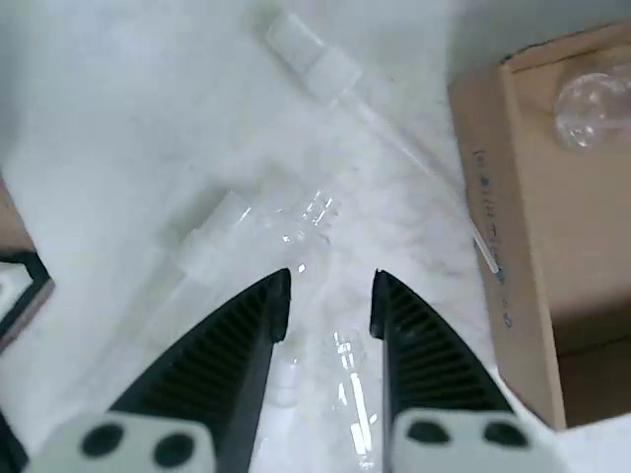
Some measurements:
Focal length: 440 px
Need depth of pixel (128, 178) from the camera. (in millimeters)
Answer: 227 mm.
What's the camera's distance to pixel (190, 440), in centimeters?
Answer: 7.5 cm.
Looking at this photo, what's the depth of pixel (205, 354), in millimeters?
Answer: 101 mm.
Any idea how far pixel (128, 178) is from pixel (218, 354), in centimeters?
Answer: 15.8 cm.
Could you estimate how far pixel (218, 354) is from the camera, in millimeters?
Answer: 101 mm.
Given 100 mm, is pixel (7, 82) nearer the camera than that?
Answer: No.
